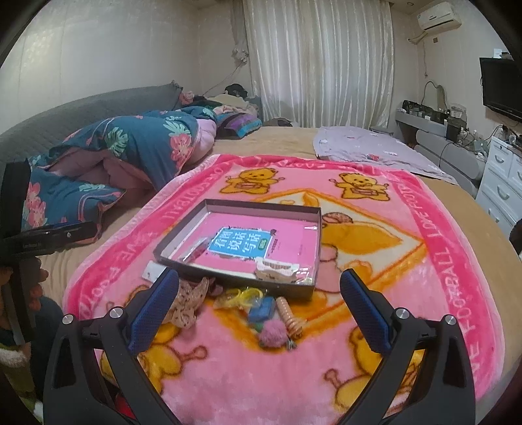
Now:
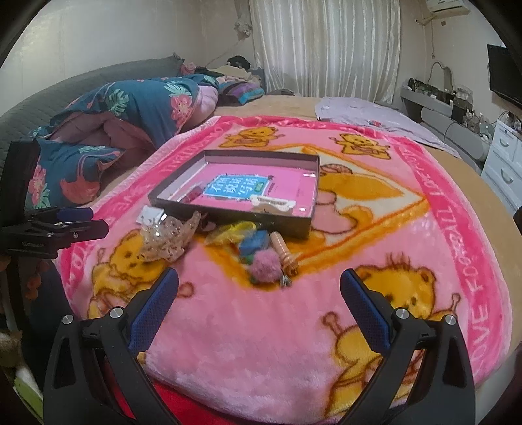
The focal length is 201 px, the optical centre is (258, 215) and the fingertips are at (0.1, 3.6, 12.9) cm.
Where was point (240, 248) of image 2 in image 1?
[249, 316]
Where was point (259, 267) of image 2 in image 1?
[268, 337]
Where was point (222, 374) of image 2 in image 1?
[236, 421]
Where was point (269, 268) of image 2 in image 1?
[276, 337]
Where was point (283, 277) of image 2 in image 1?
[289, 341]
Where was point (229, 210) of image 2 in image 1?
[236, 276]
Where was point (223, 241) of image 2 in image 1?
[232, 306]
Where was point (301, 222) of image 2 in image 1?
[305, 288]
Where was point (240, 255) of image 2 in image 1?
[249, 321]
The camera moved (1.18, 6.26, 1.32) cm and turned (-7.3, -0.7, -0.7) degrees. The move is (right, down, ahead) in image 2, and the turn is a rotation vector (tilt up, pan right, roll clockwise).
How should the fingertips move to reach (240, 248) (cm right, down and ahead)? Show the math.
Same point in image 1: (249, 316)
Lens distortion: too large to triangulate
Depth ≈ 25.1 cm
Right of the camera ≈ -2.3 cm
Down from the camera ≈ 4.3 cm
From the fingertips = (right, down, depth) - fingertips = (-2.3, 4.3, 25.1) - (0.1, 3.6, 12.9) = (-2.4, 0.7, 12.2) cm
Between the fingers? no
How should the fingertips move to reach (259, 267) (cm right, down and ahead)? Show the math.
Same point in image 1: (268, 337)
Lens distortion: too large to triangulate
Depth ≈ 21.7 cm
Right of the camera ≈ 0.1 cm
Down from the camera ≈ 5.8 cm
From the fingertips = (right, down, depth) - fingertips = (0.1, 5.8, 21.7) - (0.1, 3.6, 12.9) = (0.0, 2.2, 8.8) cm
Between the fingers? no
